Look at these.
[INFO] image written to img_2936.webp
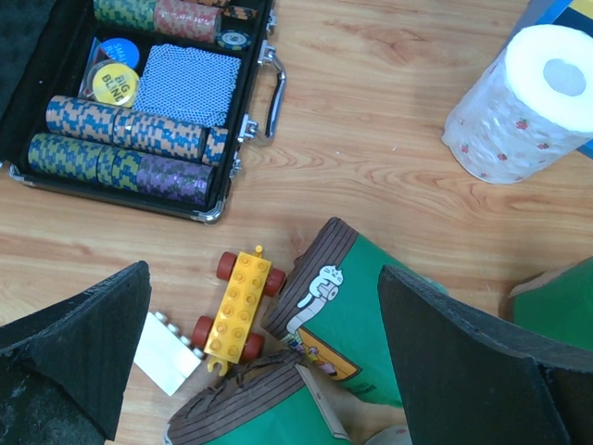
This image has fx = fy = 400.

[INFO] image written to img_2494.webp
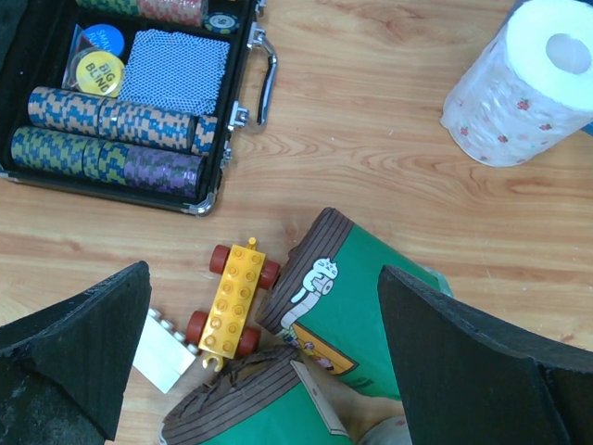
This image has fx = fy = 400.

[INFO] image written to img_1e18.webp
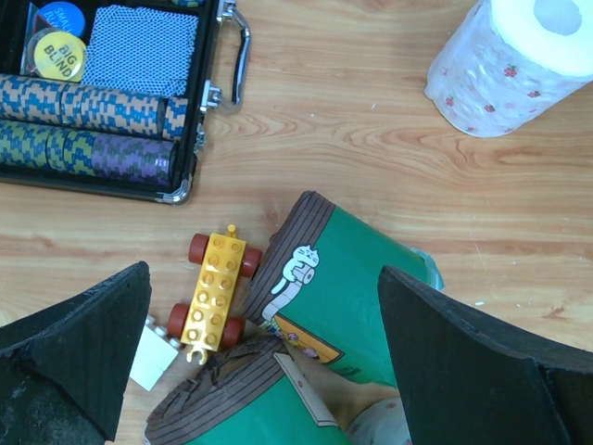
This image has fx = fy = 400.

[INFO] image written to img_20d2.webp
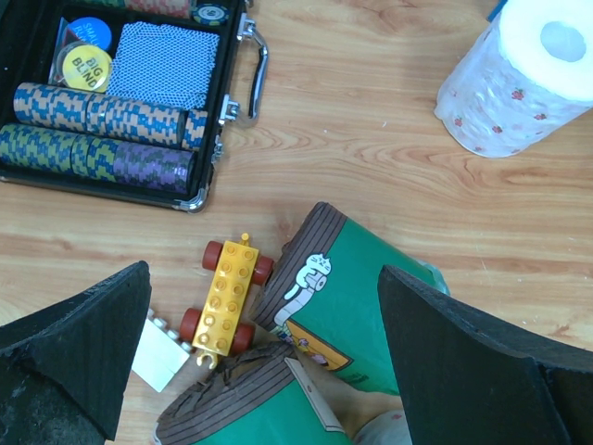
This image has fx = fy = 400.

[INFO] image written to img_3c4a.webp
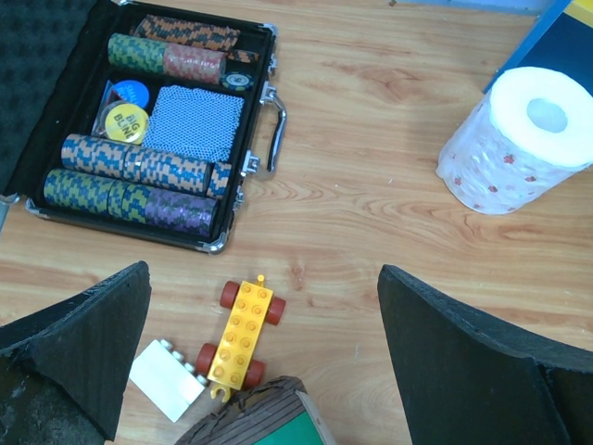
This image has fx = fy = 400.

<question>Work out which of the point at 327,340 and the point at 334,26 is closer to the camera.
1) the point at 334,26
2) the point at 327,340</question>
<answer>2</answer>
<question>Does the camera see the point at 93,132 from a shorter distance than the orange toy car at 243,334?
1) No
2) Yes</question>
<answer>1</answer>
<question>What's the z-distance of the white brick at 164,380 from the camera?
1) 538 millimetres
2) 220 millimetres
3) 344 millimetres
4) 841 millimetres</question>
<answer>3</answer>
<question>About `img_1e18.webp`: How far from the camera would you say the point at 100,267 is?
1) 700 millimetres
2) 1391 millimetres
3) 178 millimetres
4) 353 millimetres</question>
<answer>4</answer>
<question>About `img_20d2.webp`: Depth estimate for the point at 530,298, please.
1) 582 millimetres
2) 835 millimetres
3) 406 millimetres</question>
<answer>3</answer>
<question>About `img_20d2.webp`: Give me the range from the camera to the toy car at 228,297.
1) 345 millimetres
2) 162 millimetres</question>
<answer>1</answer>
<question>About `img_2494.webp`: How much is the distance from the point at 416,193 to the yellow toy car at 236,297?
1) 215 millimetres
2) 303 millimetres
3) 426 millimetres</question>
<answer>1</answer>
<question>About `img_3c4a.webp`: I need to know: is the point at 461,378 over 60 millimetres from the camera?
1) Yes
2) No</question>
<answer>1</answer>
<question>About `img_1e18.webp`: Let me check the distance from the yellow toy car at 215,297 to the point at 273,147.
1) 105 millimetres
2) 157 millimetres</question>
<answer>2</answer>
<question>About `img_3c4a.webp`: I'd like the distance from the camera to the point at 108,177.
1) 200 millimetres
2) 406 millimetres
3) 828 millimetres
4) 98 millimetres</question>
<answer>2</answer>
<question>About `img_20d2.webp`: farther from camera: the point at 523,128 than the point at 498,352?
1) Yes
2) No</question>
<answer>1</answer>
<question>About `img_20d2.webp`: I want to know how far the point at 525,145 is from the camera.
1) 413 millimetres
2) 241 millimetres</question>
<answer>1</answer>
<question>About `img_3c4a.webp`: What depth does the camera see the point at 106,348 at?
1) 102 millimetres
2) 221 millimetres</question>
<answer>1</answer>
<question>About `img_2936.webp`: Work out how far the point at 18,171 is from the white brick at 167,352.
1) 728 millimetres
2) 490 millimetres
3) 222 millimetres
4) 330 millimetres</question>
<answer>3</answer>
